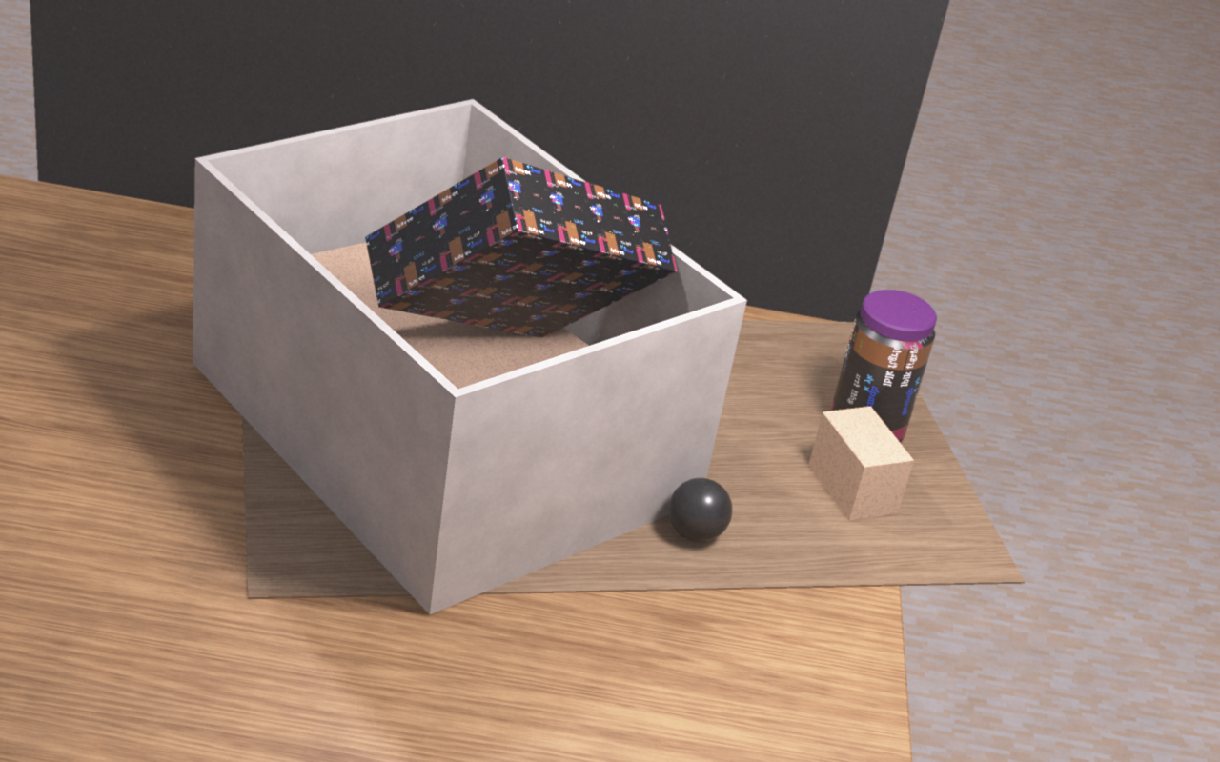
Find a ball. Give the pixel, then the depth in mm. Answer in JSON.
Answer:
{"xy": [700, 510], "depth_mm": 1509}

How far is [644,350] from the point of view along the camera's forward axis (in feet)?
4.638

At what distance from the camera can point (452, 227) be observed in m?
1.387

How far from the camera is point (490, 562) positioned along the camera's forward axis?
4.703 feet

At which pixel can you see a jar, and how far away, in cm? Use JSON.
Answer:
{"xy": [886, 357], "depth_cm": 163.1}

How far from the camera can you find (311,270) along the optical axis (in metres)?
1.416

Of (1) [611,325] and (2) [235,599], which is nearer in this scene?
(2) [235,599]

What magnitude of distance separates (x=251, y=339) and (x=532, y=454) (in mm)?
310

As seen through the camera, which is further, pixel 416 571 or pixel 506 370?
pixel 506 370

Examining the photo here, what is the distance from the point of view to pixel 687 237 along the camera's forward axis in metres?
2.091

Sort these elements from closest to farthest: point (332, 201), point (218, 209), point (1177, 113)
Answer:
point (218, 209), point (332, 201), point (1177, 113)

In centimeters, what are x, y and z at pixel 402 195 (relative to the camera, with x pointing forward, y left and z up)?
(170.0, 20.3, 18.1)

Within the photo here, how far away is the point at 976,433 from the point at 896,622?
1531 mm

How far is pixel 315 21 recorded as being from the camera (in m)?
1.979

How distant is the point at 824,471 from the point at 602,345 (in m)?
0.347

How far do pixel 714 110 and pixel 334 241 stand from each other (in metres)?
0.531

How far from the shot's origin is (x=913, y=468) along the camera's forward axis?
1.685 meters

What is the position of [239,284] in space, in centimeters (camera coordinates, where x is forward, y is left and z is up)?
(152.7, 32.5, 8.5)

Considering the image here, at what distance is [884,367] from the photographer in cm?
163.7
